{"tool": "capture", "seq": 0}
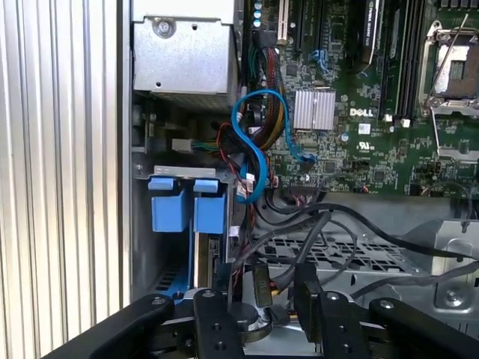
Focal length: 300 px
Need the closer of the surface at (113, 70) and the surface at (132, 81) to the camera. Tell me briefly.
Looks like the surface at (132, 81).
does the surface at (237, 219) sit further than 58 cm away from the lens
No
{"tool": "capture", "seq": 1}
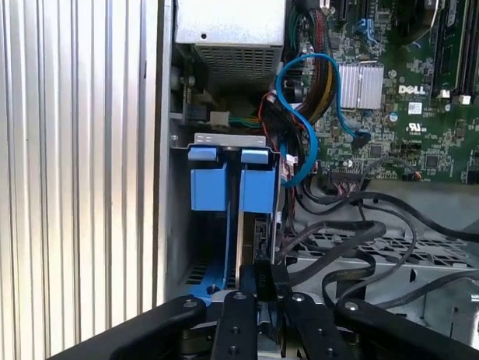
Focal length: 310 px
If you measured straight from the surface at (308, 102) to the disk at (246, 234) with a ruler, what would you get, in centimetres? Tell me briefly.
13.1 cm or so.
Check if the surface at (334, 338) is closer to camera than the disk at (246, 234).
Yes
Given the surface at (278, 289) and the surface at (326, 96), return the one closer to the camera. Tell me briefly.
The surface at (278, 289) is nearer the lens.
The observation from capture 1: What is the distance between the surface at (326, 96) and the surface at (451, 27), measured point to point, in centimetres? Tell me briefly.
Around 15.1 cm.
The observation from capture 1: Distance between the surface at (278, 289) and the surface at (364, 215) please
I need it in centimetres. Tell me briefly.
roughly 24.0 cm
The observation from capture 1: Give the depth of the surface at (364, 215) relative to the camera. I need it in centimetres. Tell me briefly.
About 33.5 cm.
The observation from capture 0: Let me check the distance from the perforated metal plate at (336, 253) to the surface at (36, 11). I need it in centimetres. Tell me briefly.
About 44.7 cm, straight-line.
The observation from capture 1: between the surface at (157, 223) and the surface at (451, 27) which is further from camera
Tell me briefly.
the surface at (451, 27)
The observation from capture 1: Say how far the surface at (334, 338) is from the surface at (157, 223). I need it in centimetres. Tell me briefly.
Somewhere around 13.0 cm.
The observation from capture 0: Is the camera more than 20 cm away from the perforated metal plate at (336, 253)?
Yes
